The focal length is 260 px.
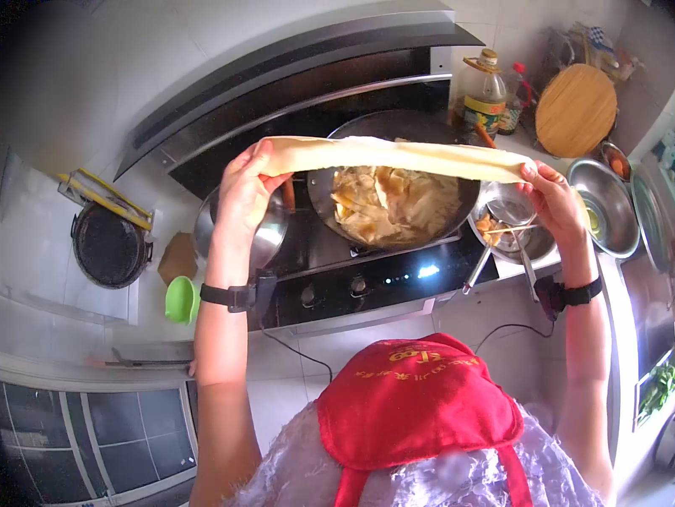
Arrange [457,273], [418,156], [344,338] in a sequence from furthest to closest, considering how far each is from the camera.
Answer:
1. [344,338]
2. [457,273]
3. [418,156]

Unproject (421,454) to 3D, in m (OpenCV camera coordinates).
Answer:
(0.065, 0.162, 0.156)

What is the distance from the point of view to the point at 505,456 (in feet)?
0.432

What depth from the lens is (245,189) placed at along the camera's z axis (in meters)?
0.307

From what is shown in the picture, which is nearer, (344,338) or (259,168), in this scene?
(259,168)

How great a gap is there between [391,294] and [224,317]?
1.561 feet

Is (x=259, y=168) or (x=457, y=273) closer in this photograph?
(x=259, y=168)

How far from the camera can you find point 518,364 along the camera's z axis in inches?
54.35

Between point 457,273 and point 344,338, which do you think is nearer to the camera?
point 457,273

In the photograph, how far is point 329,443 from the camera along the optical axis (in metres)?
0.189

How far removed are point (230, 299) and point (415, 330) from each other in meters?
1.195

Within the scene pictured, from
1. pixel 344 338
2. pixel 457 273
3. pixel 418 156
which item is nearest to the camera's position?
pixel 418 156

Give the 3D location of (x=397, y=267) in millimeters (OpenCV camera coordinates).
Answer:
(155, 36, 665)

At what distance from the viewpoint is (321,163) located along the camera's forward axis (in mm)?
321

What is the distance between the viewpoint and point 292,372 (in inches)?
53.56

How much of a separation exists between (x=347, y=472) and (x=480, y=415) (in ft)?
0.447

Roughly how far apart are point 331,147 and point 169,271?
892 mm

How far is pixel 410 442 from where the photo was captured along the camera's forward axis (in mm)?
170

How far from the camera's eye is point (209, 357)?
0.297 metres

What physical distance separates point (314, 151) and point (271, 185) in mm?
79

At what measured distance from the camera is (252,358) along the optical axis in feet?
4.196

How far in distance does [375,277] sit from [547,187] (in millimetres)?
478

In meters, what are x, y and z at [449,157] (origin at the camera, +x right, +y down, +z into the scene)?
(0.140, -0.125, 0.296)
